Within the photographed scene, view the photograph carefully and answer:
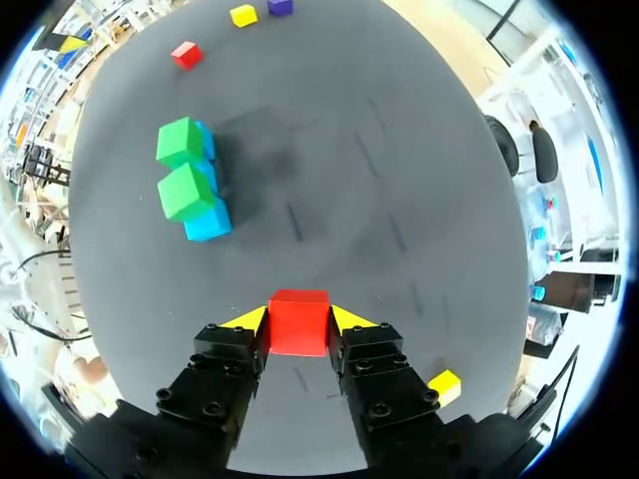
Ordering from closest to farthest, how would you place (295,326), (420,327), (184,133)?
(295,326) → (184,133) → (420,327)

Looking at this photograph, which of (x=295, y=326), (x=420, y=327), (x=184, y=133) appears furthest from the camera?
(x=420, y=327)

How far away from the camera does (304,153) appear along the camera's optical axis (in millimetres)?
182

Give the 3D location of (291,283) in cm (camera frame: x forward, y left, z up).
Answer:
(17.7, 1.2, -4.4)

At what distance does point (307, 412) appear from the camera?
0.169 meters

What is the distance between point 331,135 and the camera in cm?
18.3

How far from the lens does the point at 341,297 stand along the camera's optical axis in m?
0.175

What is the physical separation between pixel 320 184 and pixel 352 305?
0.363ft

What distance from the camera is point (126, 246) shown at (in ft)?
0.595

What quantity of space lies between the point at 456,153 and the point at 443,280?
0.141 m

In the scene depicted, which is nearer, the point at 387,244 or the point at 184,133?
the point at 184,133

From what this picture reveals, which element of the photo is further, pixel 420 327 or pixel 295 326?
pixel 420 327

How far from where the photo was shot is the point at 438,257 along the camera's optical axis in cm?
17.5

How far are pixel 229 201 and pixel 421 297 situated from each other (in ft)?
0.665

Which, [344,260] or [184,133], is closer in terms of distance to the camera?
[184,133]

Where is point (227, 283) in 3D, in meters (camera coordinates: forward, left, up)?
(0.178, 0.071, -0.046)

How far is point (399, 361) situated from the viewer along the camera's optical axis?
0.190 ft

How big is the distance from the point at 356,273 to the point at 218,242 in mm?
126

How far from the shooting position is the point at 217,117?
18.6cm

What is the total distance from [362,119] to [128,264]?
305 mm

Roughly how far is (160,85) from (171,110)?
7.6 centimetres

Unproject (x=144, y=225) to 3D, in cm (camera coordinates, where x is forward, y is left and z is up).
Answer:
(18.2, 17.7, 0.8)

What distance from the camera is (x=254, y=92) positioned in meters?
0.187
